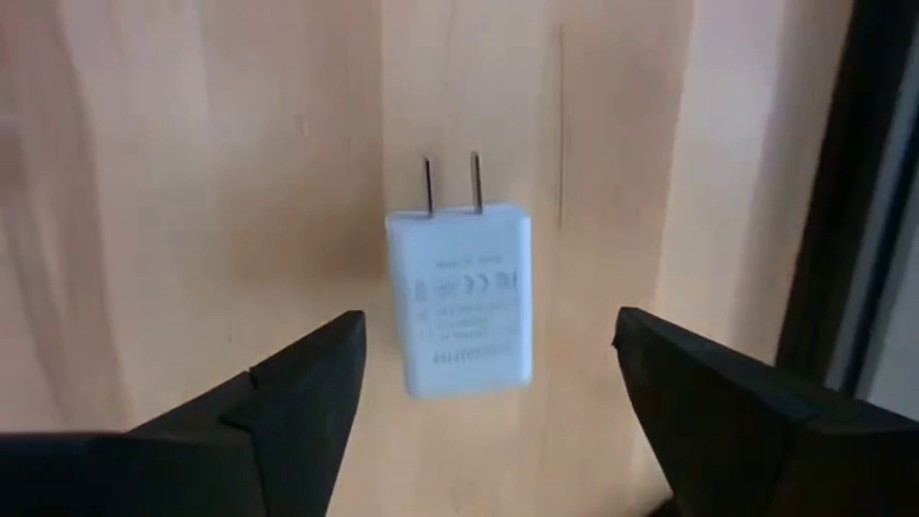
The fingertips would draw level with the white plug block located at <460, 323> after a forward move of one centimetre.
